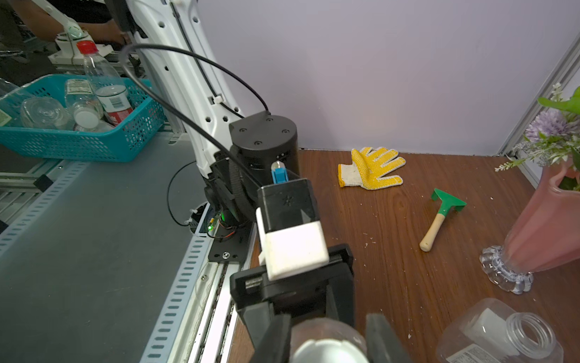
distance camera to the pink vase located at [561, 233]	283 millimeters
camera range to the white label located at [501, 350]	231 millimeters
pixel [470, 102] range from camera	589 millimeters
farthest of pixel [479, 23] and pixel [401, 315]	pixel [479, 23]
pixel [181, 153] observed depth	728 millimeters
pixel [166, 248] depth from viewpoint	511 millimeters
pixel [464, 269] observed depth	426 millimeters
pixel [149, 154] z-depth	729 millimeters
